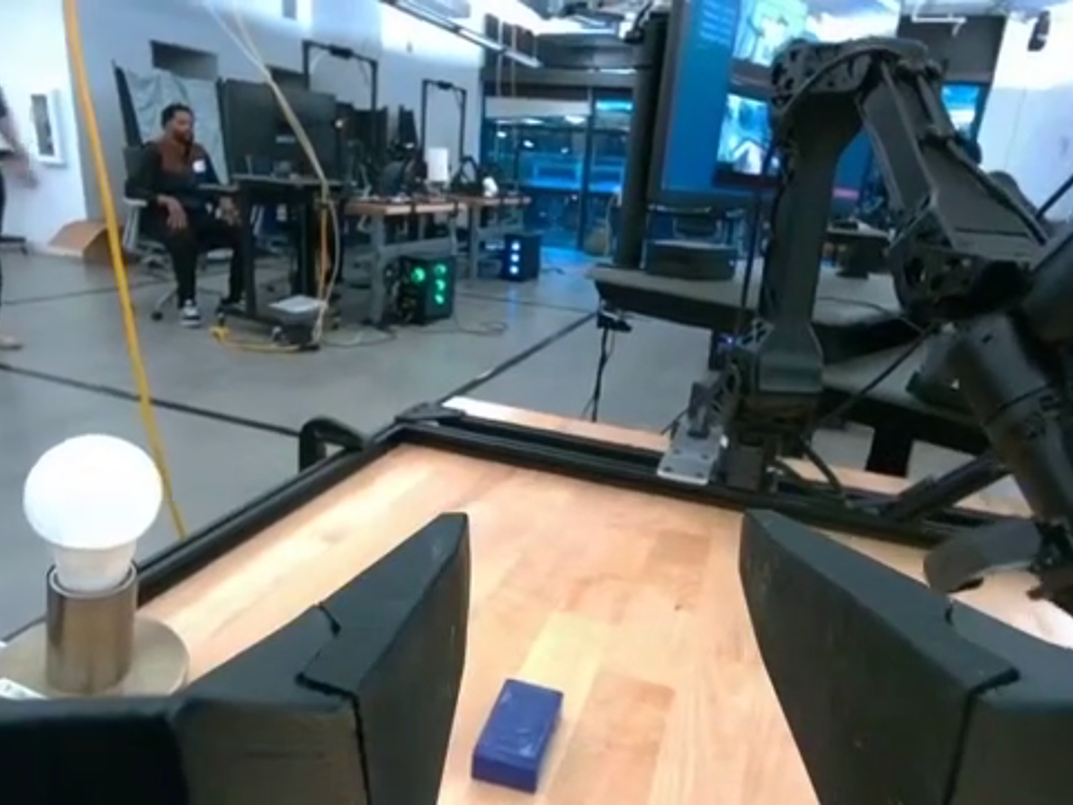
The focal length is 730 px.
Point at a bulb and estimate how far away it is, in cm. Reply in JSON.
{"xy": [95, 481], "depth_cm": 34.2}
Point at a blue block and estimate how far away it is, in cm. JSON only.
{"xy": [513, 747], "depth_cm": 37.1}
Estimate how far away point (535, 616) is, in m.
0.512
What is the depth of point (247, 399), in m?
3.441
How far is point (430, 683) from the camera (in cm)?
8.1
